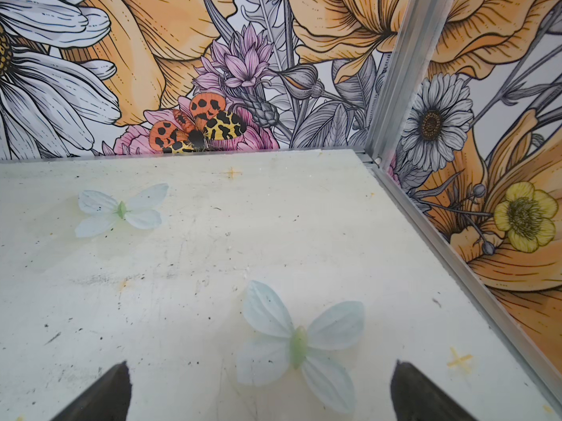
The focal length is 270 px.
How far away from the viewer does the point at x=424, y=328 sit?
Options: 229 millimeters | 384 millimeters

229 millimeters

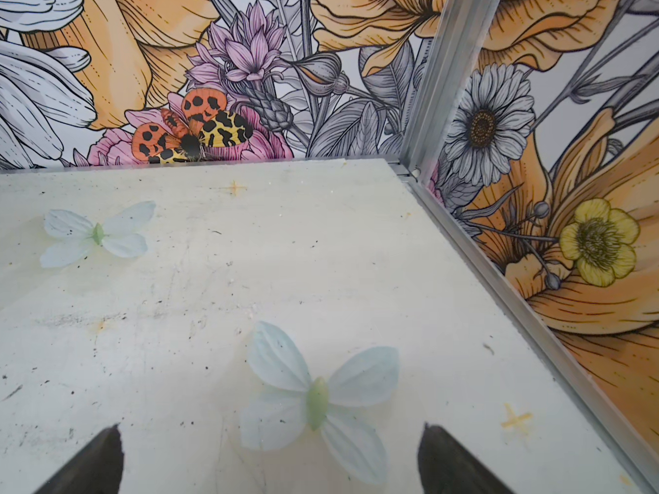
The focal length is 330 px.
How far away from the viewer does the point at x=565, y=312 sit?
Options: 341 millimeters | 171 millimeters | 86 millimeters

341 millimeters

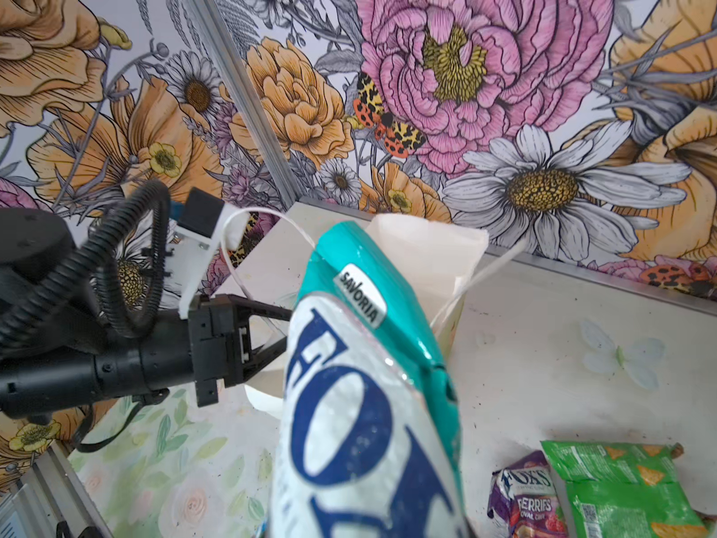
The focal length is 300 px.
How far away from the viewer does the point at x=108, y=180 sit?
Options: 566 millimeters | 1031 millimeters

566 millimeters

